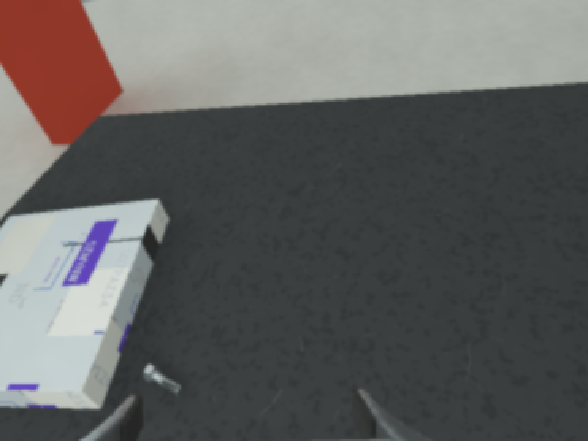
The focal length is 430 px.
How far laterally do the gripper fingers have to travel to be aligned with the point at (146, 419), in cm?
With respect to the gripper tips, the lateral displacement of the point at (146, 419) is 7.9 centimetres left.
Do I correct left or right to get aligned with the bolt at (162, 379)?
With respect to the fingers, the bolt at (162, 379) is located on the left.
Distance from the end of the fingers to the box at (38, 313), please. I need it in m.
The straight-line distance between the gripper tips and the box at (38, 313) is 0.334 metres.
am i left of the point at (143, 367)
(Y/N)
N
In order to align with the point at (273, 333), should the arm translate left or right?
Aligning the TCP with the point at (273, 333) requires a shift to the right.
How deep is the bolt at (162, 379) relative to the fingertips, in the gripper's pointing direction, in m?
Moving straight along its axis, the tool tip reaches the level of the bolt at (162, 379) after 0.207 metres.
